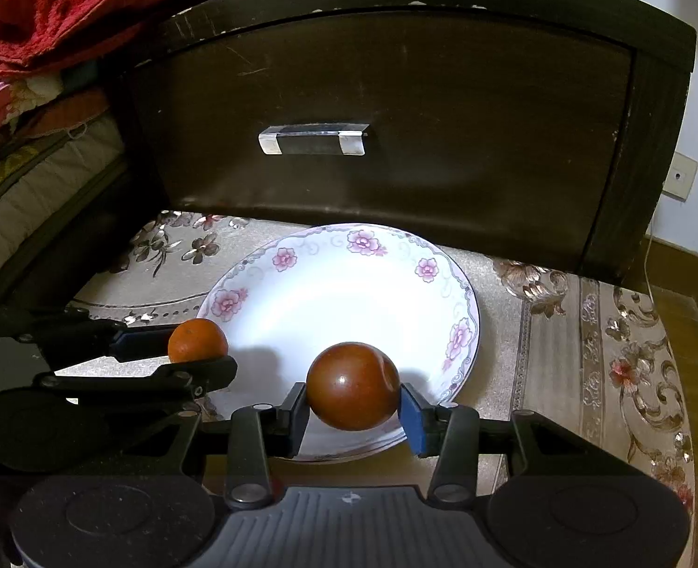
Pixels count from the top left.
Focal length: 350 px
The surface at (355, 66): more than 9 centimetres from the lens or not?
yep
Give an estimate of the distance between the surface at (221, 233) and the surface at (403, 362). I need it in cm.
Somewhere around 23.5 centimetres.
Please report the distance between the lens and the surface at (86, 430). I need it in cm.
Around 7.6 centimetres.
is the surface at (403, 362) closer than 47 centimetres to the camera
yep
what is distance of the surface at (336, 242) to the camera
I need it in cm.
The depth is 27.2 centimetres.
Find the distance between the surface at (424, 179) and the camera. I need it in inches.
I'd say 10.1 inches.
